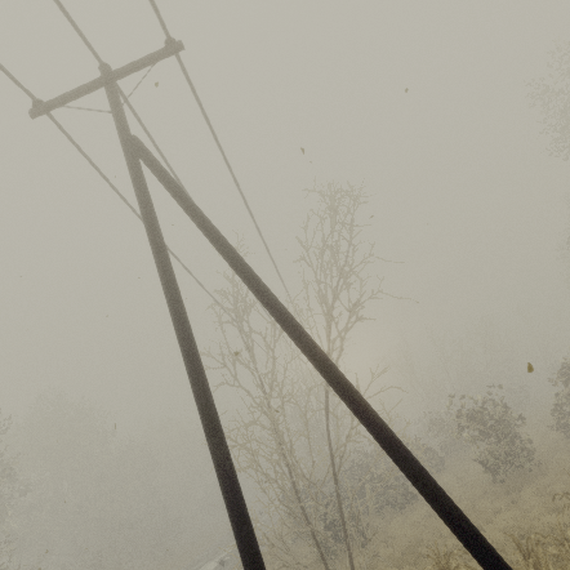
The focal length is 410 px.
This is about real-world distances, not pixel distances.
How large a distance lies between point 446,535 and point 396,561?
1893 millimetres

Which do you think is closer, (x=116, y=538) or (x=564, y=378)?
(x=564, y=378)

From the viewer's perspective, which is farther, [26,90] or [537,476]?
[537,476]

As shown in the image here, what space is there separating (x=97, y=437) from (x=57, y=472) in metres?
5.72

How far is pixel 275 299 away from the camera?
5918 millimetres

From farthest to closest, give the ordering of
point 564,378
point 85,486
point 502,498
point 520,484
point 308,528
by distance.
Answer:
point 85,486, point 564,378, point 520,484, point 502,498, point 308,528

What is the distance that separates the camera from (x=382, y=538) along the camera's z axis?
15949mm

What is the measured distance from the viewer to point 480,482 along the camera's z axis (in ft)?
58.5

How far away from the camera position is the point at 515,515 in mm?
12741

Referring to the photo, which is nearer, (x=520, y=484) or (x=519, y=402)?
(x=520, y=484)

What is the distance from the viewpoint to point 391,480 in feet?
64.9

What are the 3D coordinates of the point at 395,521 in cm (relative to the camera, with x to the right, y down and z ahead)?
(487, 1055, 1715)

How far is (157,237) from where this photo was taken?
6586 millimetres

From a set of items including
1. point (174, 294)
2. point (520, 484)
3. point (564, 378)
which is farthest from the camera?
point (564, 378)

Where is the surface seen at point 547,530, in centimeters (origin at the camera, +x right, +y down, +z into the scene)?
(719, 677, 1055)

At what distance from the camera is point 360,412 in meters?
5.18

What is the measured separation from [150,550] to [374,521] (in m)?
26.9
